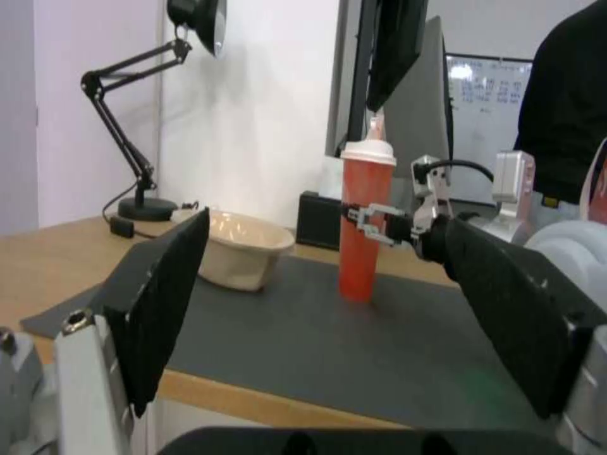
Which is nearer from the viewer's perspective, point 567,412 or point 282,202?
point 567,412

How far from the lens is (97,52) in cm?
94.9

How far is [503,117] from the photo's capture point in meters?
2.541

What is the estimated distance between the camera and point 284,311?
43.4 centimetres

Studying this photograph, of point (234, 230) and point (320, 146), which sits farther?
point (320, 146)

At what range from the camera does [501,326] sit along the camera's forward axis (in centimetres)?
10.1

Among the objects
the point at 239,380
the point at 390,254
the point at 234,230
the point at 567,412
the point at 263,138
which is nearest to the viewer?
the point at 567,412

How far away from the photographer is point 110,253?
1.757ft

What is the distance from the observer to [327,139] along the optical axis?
0.929 m

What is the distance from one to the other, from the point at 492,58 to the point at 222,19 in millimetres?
2594

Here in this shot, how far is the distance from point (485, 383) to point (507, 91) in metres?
2.816

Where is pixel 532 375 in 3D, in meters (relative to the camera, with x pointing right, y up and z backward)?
(0.068, -0.033, -0.090)

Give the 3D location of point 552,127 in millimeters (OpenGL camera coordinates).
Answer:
(925, 282, -1120)

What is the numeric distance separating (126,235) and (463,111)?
8.900 ft

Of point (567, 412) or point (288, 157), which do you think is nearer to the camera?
point (567, 412)

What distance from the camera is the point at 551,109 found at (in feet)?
3.684

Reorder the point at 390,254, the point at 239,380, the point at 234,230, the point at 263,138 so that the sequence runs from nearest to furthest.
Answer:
1. the point at 239,380
2. the point at 234,230
3. the point at 390,254
4. the point at 263,138

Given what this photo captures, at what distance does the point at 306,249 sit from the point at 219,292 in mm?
325

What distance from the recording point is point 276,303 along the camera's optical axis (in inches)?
17.72

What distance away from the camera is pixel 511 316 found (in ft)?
0.317

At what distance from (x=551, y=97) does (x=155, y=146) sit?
4.637 ft

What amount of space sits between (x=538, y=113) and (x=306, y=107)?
0.939 meters

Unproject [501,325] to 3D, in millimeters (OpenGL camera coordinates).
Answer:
(66, -24, -101)
